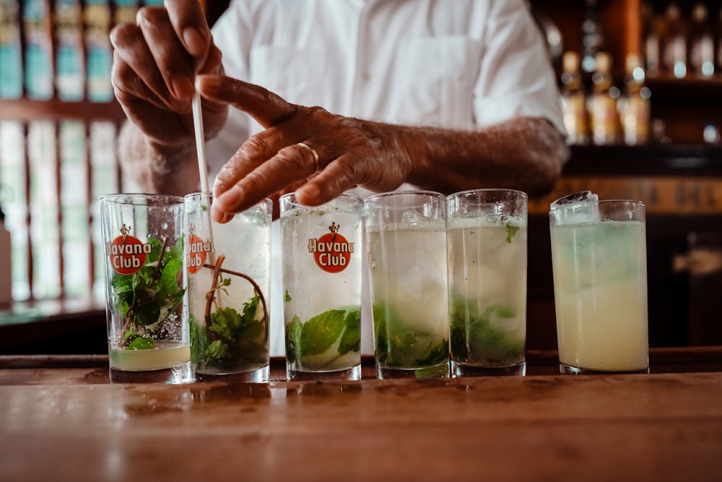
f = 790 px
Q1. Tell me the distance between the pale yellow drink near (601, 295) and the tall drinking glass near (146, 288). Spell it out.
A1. forty centimetres

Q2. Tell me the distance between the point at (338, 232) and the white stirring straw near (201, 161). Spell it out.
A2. thirteen centimetres

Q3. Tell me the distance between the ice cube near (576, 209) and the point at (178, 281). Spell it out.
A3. thirty-seven centimetres

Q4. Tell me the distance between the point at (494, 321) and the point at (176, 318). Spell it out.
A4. twenty-nine centimetres

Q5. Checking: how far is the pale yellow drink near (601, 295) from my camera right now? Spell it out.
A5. seventy-one centimetres

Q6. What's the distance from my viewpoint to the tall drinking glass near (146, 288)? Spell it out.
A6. sixty-nine centimetres

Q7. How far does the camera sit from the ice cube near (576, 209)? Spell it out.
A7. seventy-two centimetres

